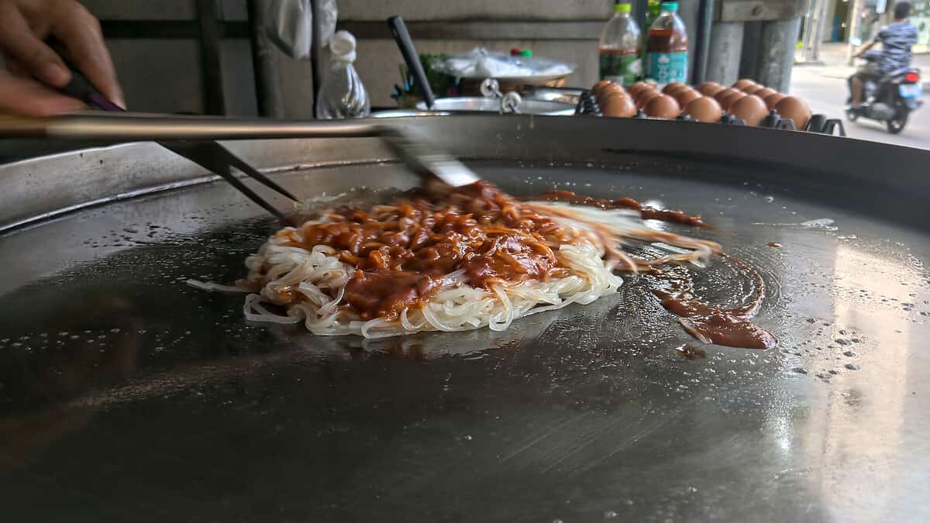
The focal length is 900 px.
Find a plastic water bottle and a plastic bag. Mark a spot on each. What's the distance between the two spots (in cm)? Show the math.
Plastic water bottle: pixel (342, 83), depth ≈ 122.5 cm
Plastic bag: pixel (501, 65), depth ≈ 156.8 cm
Difference across the image ≈ 25.1 cm
Depth difference = 156.8 - 122.5 = 34.3 cm
Distance = √(difference across the image² + depth difference²) = √(25.1² + 34.3²) = 42.5 cm
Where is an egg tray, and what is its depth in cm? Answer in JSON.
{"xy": [727, 119], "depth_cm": 99.0}
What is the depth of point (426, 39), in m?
2.278
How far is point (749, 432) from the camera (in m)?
0.559
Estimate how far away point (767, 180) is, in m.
0.917
